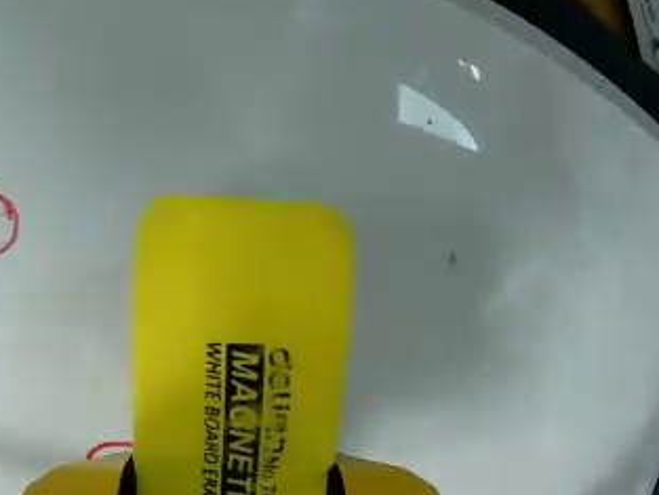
The distance between the camera and the whiteboard at column 390, row 68 comes out to 0.175m.
The yellow eraser at column 243, row 386 is at a depth of 0.090m.
From the look of it, the spot at pixel column 238, row 30 is 0.152m from the camera.
With the spot at pixel column 302, row 443 set to zero depth, the spot at pixel column 36, row 133 sits at 0.032m.
The camera is separated from the spot at pixel column 445, row 285 by 0.181m.
The whiteboard at column 390, row 68 lies at a distance from the yellow eraser at column 243, row 386 of about 0.142m.
